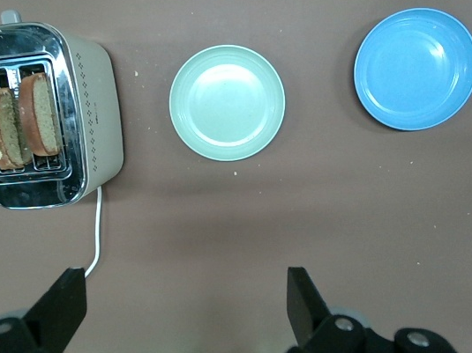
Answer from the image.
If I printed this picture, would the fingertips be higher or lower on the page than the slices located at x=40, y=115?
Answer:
lower
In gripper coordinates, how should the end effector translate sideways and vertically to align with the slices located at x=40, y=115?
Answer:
left by 199 millimetres; up by 76 millimetres
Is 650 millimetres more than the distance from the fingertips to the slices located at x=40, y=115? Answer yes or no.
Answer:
yes
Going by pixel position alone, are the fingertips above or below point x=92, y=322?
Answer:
above
